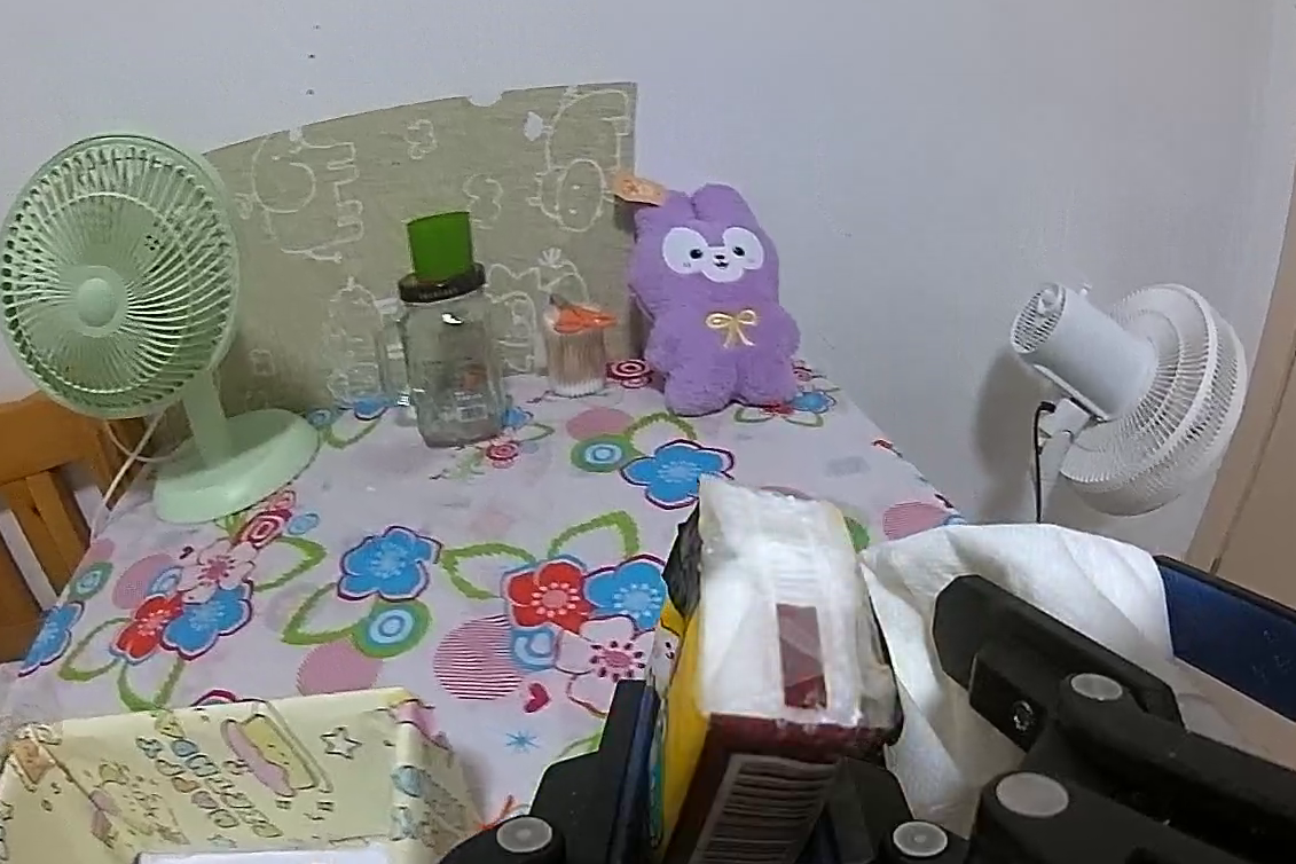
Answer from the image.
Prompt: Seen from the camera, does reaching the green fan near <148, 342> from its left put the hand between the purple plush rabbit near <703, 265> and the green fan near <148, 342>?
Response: no

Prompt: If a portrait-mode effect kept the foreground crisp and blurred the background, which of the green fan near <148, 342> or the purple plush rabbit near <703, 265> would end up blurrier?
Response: the purple plush rabbit

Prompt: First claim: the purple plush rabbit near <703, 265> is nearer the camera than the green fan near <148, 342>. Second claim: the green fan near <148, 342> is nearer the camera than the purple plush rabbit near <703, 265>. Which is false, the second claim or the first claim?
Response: the first claim

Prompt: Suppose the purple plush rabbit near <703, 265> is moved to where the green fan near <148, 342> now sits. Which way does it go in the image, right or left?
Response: left

